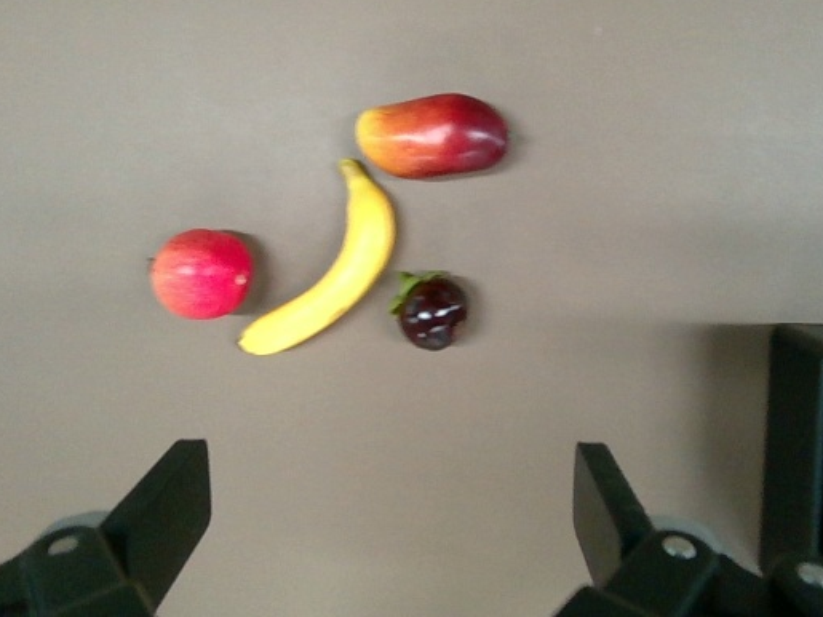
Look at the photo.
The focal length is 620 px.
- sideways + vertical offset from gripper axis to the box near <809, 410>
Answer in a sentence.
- It's 28.0 centimetres to the right and 8.2 centimetres down in the gripper's frame.
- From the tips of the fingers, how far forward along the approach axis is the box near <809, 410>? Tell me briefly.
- Still 26.8 centimetres.
